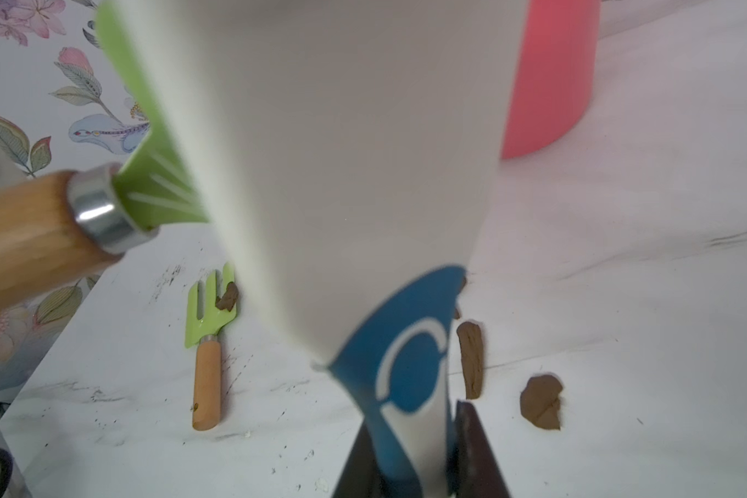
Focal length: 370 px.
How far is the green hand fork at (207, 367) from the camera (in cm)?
42.6
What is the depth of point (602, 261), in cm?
29.0
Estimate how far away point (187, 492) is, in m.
0.340
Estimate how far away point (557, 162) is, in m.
0.349
